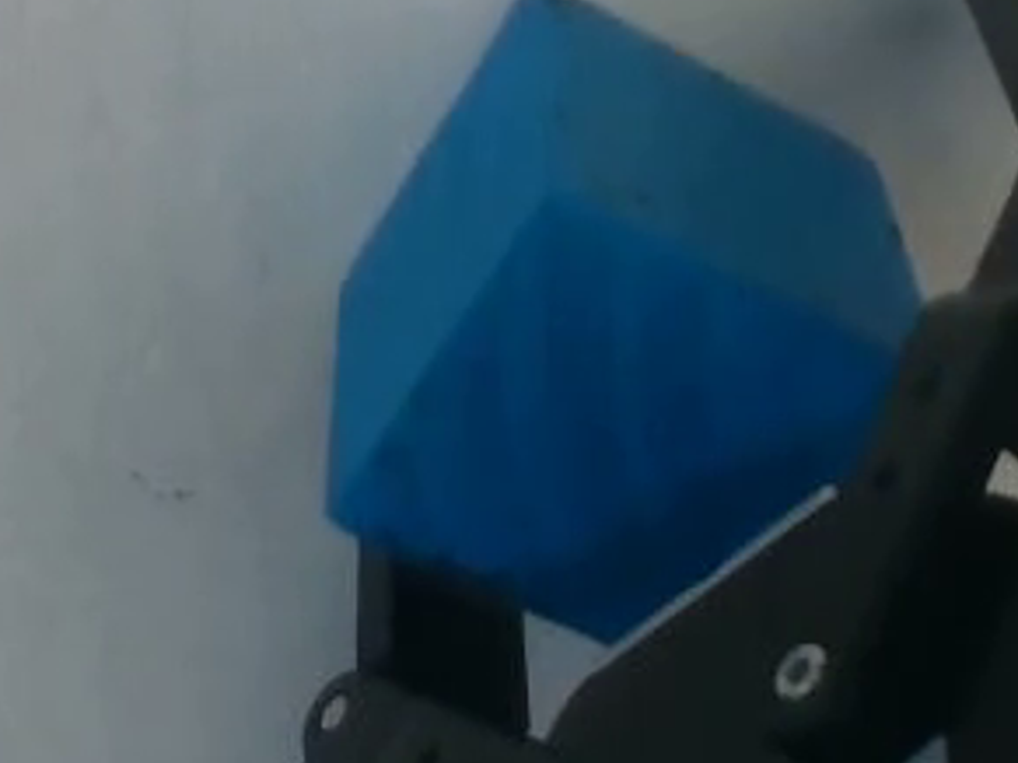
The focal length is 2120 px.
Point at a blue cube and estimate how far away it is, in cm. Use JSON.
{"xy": [634, 292], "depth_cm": 21.2}
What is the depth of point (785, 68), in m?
0.252
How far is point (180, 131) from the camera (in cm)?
25.8
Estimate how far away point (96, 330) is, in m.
0.276
